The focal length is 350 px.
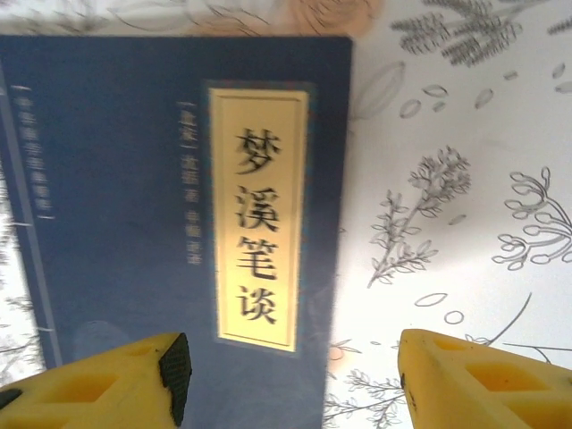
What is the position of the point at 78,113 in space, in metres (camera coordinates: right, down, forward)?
(-0.072, -0.034, 0.118)

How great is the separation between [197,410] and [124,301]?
6.4 cm

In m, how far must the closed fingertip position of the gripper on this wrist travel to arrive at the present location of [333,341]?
0.052

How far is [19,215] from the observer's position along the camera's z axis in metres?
0.139

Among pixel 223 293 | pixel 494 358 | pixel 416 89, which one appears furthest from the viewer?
pixel 223 293

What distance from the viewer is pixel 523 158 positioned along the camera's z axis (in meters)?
0.108

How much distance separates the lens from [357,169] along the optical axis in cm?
11.7

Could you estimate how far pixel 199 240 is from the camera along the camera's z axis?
12.8cm

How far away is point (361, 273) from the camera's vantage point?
128mm

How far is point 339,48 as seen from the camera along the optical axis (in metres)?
0.103

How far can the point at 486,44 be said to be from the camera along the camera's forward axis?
0.100 m

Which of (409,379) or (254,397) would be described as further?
(254,397)

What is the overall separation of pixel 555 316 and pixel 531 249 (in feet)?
0.091

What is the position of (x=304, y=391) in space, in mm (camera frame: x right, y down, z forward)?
(7, 75, 147)

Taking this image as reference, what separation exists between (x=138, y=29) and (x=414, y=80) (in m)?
0.091

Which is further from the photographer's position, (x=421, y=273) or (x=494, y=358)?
(x=421, y=273)

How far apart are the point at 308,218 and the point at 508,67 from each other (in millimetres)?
75

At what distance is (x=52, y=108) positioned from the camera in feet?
0.391

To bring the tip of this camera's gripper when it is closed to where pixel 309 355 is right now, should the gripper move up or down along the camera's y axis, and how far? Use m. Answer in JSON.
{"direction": "down", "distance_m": 0.021}

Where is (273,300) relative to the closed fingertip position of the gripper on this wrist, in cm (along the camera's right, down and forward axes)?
(-0.7, -0.3, 3.9)

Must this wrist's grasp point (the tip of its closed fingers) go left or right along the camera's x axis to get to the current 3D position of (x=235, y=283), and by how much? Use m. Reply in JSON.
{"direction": "left", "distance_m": 0.021}

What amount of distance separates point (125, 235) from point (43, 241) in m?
0.039

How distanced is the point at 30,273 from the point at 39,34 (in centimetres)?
9.5

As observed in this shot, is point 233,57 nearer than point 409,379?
No

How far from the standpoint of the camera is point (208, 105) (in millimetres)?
112

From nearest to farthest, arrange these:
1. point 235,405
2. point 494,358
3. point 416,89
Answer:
point 494,358
point 416,89
point 235,405

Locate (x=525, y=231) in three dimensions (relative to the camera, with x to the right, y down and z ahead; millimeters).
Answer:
(78, 6, 114)
